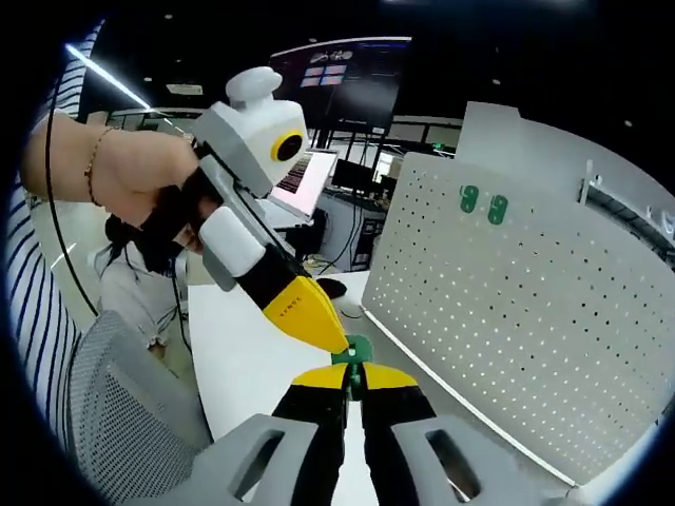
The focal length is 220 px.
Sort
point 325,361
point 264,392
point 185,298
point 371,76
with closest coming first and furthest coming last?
point 264,392
point 325,361
point 371,76
point 185,298

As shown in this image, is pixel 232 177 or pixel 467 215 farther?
pixel 467 215

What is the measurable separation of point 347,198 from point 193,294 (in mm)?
2437

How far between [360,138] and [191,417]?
5.464 metres

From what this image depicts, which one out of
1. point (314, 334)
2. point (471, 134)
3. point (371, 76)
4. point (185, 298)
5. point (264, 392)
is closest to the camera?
point (314, 334)

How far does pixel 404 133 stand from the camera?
3883 millimetres

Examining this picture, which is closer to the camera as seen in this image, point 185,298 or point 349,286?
point 349,286

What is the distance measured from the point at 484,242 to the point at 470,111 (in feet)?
10.381

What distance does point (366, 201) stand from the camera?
2.761 metres

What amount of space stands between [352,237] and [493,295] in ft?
6.977

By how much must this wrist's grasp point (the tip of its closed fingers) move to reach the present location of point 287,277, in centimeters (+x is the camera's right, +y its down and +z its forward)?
(-4.0, -4.7, -2.8)

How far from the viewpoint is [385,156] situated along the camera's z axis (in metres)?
4.348

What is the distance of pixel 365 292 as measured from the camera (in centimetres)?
51.7

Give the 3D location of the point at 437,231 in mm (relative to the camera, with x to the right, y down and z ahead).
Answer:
(149, -47, 361)

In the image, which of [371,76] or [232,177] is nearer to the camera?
[232,177]

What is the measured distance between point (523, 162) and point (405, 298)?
8.986 ft

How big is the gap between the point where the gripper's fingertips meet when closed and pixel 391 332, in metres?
0.347

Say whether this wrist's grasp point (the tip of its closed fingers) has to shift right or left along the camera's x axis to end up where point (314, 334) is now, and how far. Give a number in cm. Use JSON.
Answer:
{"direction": "left", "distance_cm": 2.9}

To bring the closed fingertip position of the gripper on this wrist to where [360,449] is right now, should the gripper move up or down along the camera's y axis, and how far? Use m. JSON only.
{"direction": "down", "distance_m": 0.192}

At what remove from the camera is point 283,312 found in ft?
0.326

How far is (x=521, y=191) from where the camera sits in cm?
23.5

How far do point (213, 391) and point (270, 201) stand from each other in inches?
30.37

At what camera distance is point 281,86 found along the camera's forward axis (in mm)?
601

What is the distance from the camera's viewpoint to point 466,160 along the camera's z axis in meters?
2.442

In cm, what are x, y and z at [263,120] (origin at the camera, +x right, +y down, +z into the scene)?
(-5.2, -8.2, 10.6)

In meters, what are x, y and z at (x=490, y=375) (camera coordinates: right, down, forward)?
(0.225, 0.187, 0.268)

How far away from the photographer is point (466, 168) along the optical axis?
0.304 metres
